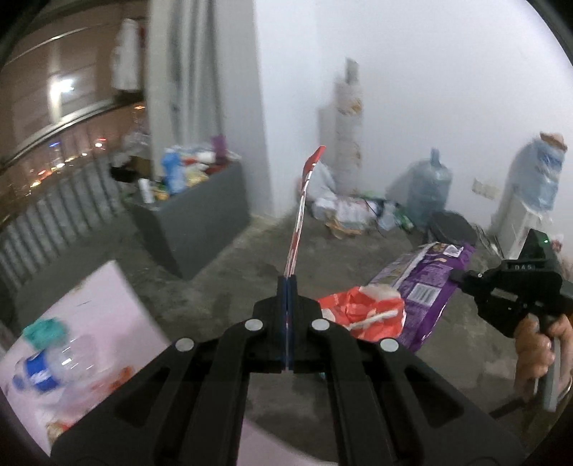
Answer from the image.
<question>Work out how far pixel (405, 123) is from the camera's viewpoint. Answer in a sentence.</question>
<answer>It's roughly 109.8 centimeters from the lens.</answer>
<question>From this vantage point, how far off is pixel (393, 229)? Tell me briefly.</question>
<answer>118.1 centimeters.</answer>
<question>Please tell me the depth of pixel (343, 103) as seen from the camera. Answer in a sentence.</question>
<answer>It's roughly 113.6 centimeters from the lens.</answer>
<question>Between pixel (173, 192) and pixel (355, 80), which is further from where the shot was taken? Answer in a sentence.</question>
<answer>Pixel (355, 80), it's more distant.</answer>
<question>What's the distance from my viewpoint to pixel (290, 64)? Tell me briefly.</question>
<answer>Somewhere near 102.9 centimeters.</answer>
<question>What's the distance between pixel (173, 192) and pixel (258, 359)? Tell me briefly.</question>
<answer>Just about 92.2 centimeters.</answer>
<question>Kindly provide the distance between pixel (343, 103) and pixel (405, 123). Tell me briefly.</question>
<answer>Just about 39.9 centimeters.</answer>
